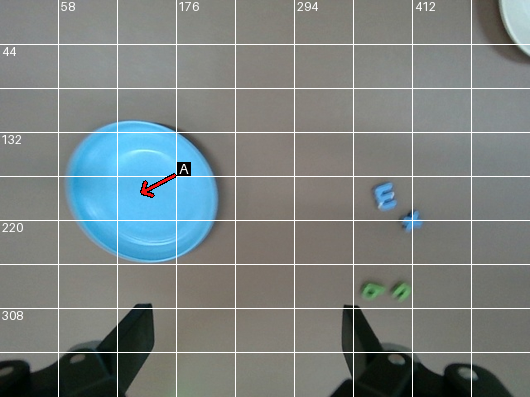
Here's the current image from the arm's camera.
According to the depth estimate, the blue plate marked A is 45.0 centimeters from the camera.
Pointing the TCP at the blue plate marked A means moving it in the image up.
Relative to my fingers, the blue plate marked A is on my left.
